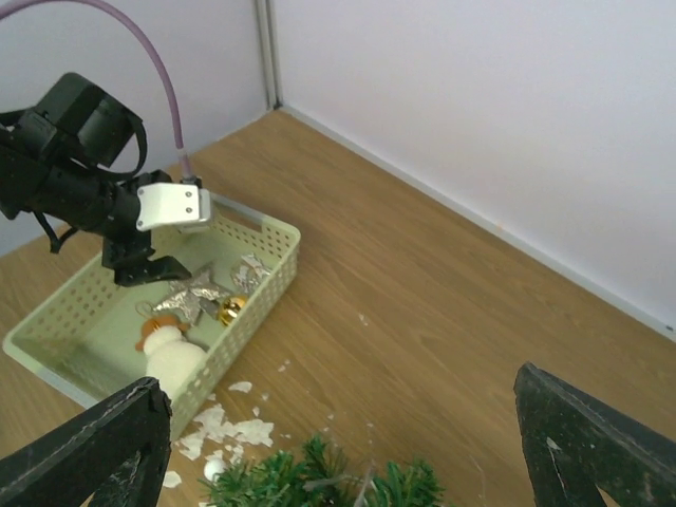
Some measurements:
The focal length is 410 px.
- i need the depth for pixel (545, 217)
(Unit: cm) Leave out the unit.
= 61.1
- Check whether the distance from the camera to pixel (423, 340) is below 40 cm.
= no
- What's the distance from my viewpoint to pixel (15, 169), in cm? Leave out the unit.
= 32.8
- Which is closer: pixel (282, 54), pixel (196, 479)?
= pixel (196, 479)
